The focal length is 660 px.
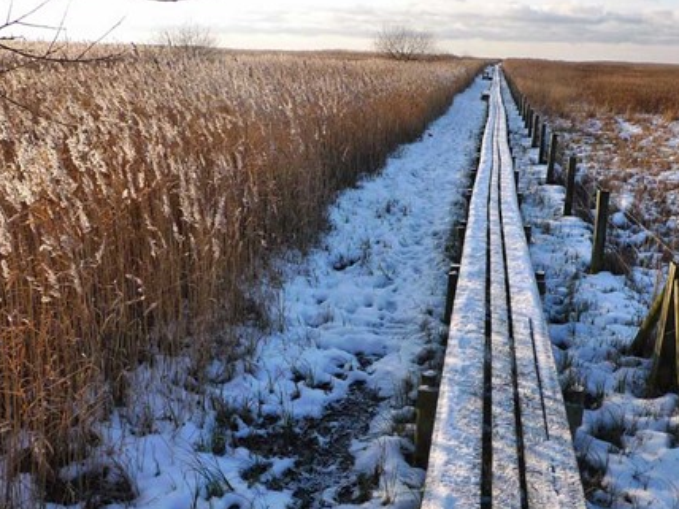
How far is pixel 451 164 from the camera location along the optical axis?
1350cm

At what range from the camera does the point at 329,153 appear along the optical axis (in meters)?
10.2

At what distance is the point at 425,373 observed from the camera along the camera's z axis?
3.72 metres

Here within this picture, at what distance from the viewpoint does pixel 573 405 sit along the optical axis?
11.6ft

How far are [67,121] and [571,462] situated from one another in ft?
19.4

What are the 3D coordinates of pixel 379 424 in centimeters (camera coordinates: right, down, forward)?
(25, 105, 401)

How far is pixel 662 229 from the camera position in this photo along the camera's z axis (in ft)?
29.2

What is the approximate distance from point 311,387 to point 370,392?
0.41 m

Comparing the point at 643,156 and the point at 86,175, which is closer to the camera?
the point at 86,175

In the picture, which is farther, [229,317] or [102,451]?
[229,317]

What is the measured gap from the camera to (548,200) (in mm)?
10558

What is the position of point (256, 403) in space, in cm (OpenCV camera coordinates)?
(-53, 95, 419)

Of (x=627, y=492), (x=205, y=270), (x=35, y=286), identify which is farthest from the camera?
(x=205, y=270)

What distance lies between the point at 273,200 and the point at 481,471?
178 inches

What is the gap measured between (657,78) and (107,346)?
167 ft

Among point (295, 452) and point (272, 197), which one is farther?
point (272, 197)

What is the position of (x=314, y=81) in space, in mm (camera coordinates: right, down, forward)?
(-507, -3652, 14084)

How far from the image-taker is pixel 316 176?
858 cm

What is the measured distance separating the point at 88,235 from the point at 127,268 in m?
0.59

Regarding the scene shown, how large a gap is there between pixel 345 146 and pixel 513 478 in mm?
8534

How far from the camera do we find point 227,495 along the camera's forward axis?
10.8ft

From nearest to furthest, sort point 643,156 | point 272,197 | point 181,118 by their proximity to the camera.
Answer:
point 272,197 < point 181,118 < point 643,156

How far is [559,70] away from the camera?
180 ft
